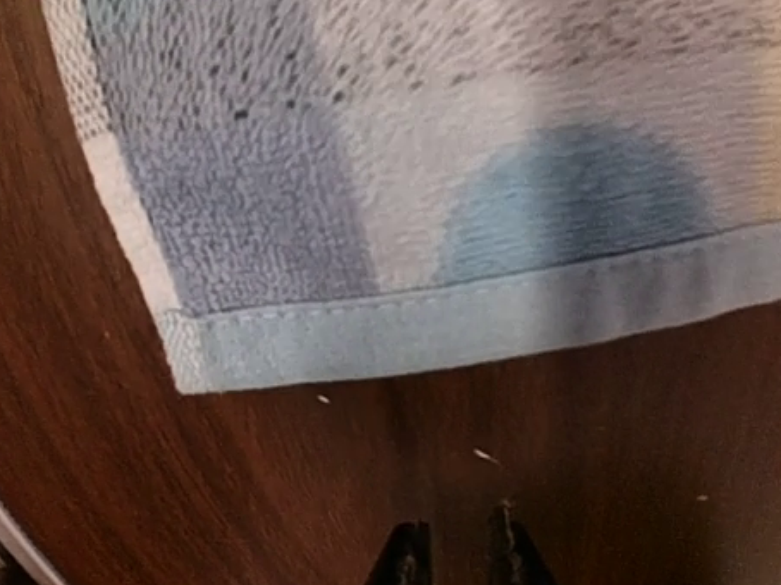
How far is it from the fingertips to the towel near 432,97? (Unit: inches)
3.0
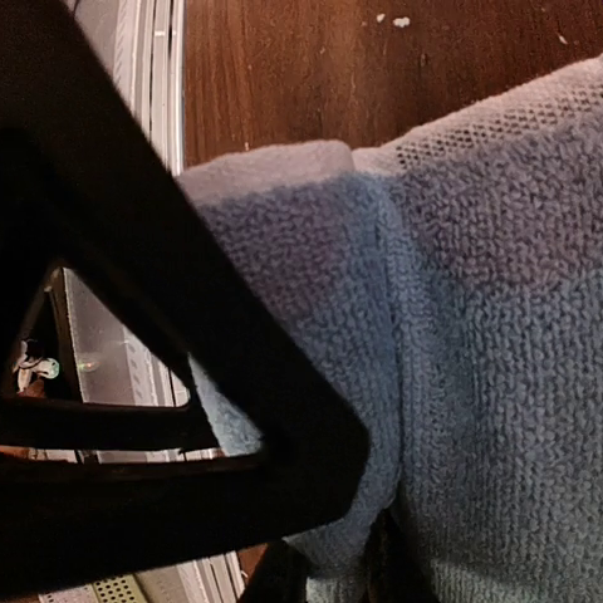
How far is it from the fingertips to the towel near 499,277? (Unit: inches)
2.8
